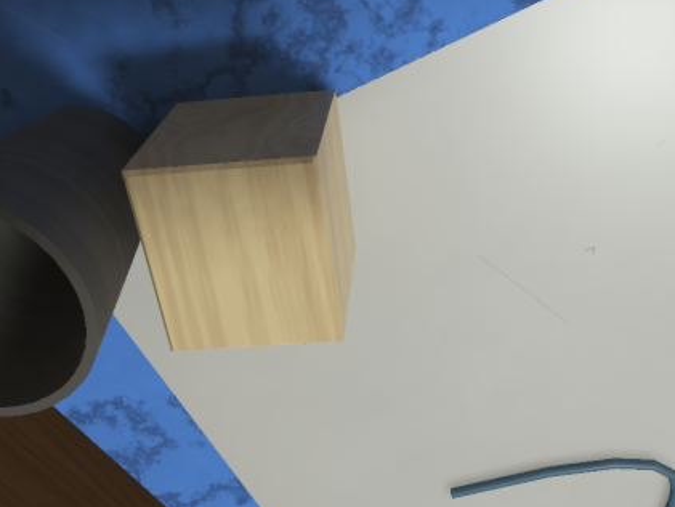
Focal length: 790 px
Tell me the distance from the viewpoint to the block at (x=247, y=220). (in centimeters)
around 20.9 cm
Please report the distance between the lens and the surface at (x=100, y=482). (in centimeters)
around 80.4 cm
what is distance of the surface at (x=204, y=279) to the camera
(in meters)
around 0.219 m
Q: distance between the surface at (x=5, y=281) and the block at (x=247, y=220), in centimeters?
around 8.7 cm
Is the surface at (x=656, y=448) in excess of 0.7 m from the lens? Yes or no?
no
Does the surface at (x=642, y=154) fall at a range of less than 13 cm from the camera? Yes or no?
no
